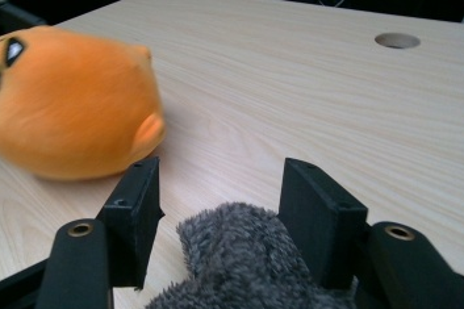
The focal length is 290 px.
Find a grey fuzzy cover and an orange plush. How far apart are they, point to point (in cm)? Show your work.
Grey fuzzy cover: at (250, 279), depth ≈ 12.5 cm
Orange plush: at (70, 120), depth ≈ 19.5 cm
Difference in the image plane ≈ 13.5 cm
Depth difference = 19.5 − 12.5 = 7.0 cm
Straight-line distance = √(difference in the image plane² + depth difference²) = √(13.5² + 7.0²) = 15.2 cm
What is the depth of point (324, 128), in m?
0.26
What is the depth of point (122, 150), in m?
0.21
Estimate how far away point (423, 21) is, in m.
0.39
